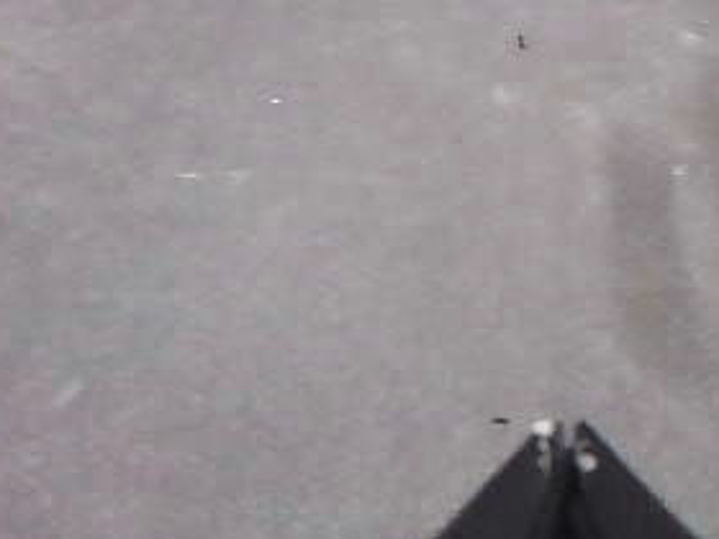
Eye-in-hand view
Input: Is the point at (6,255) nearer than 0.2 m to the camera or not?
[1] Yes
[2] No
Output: 2
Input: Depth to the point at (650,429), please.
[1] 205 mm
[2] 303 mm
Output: 2
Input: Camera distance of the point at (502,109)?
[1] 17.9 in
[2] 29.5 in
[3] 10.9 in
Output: 1
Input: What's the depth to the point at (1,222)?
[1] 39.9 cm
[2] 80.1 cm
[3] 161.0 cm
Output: 1
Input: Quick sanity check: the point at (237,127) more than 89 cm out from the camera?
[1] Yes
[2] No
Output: 2
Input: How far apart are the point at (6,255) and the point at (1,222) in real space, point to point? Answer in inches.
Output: 0.8 in
